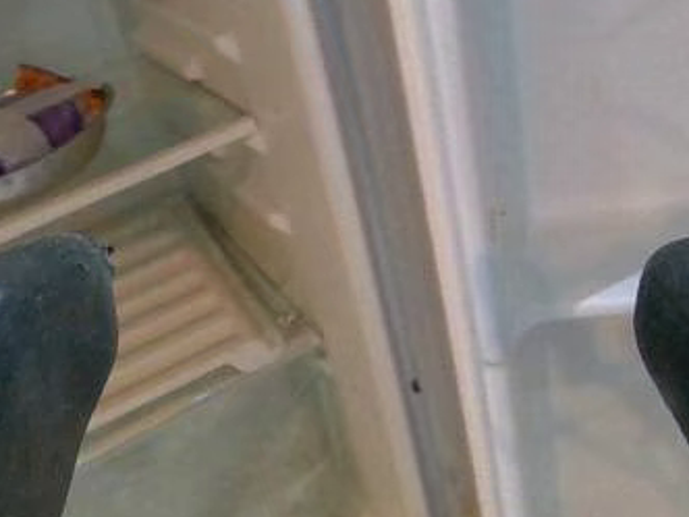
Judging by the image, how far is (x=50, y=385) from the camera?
0.082 metres

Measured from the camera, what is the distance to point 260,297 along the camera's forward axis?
2.180 feet

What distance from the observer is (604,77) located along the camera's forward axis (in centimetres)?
37.3

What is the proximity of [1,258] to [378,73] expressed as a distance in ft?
1.267

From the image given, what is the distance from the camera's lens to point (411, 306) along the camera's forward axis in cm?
54.7

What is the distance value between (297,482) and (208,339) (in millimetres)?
175

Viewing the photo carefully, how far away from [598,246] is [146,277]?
41.3cm

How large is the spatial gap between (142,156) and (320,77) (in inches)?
5.98

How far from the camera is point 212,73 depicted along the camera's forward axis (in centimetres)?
57.3

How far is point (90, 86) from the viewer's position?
57.1 cm

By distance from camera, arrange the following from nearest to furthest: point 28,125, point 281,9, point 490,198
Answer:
point 490,198
point 281,9
point 28,125

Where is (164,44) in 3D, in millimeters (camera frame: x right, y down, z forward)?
(-137, -163, 638)

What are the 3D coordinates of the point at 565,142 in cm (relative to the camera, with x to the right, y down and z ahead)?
(10.3, -5.4, 39.5)

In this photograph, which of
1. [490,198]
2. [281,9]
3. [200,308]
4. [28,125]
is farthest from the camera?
[200,308]

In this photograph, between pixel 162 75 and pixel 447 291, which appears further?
pixel 162 75

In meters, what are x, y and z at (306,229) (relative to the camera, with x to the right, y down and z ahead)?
(-0.025, -0.019, 0.551)

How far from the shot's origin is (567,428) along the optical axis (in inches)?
17.79

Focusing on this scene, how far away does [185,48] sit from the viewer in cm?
59.6

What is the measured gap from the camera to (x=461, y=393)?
0.426 meters

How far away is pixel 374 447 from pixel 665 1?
41.1cm

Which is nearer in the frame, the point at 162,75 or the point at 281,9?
the point at 281,9

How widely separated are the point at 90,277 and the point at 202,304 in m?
0.579

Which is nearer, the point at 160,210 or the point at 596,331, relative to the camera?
the point at 596,331
